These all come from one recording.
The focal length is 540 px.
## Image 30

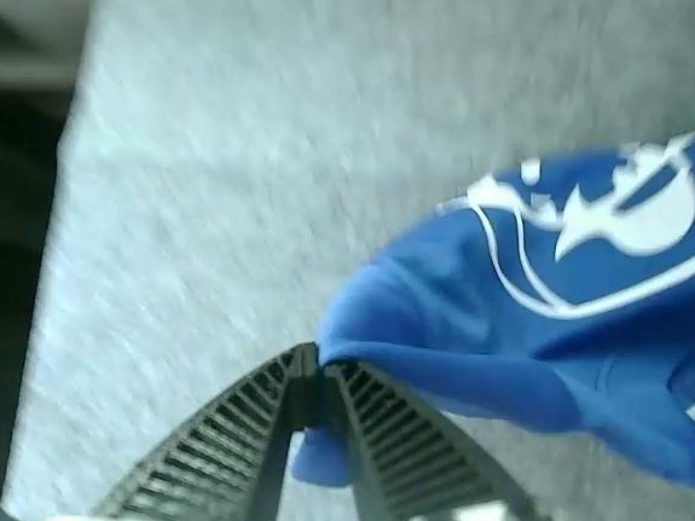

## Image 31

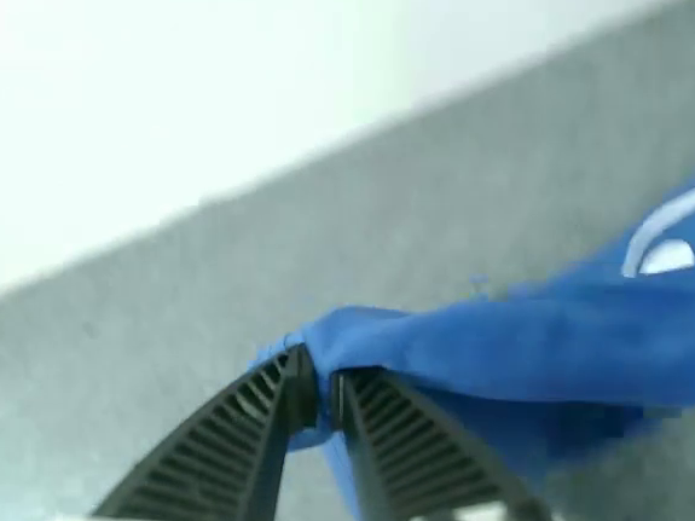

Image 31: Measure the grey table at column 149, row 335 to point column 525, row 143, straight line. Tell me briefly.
Approximately 14.7 inches.

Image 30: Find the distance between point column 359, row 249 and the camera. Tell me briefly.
Its depth is about 12.4 inches.

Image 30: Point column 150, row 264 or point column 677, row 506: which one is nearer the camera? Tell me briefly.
It looks like point column 677, row 506 is nearer.

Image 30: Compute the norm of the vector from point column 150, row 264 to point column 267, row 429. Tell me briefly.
I get 11.8 inches.

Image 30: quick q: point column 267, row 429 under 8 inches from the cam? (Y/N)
Y

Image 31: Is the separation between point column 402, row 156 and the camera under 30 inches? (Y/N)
Y

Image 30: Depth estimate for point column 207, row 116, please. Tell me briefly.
About 14.4 inches from the camera.

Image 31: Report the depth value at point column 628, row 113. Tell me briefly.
18.0 inches from the camera.

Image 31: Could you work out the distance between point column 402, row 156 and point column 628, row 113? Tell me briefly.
Best guess: 7.6 inches.

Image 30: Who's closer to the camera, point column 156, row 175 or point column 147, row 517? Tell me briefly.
That's point column 147, row 517.

